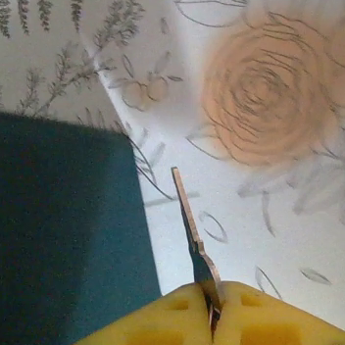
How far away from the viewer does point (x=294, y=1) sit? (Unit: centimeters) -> Roughly 10.5 centimeters.
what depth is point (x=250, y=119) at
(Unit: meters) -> Roughly 0.112 meters.
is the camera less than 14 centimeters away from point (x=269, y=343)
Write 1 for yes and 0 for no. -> 1
